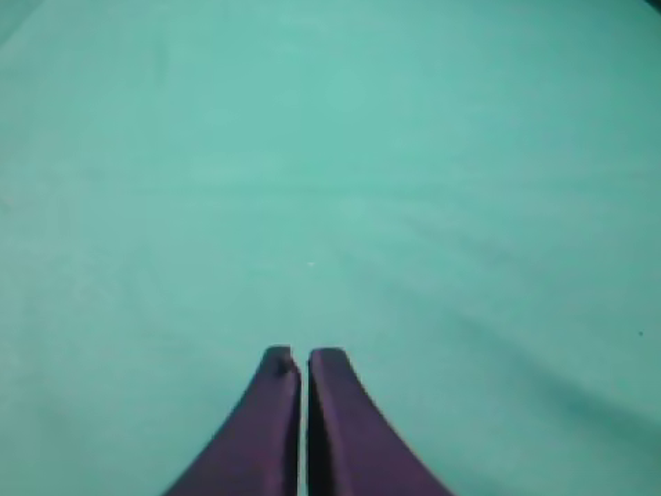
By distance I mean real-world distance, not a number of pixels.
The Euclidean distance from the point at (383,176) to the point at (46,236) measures 8 inches.
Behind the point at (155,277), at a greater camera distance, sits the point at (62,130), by 4 inches.
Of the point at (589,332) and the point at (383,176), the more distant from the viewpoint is the point at (383,176).
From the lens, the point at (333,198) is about 15 inches away.
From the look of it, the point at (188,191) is 15 inches from the camera.
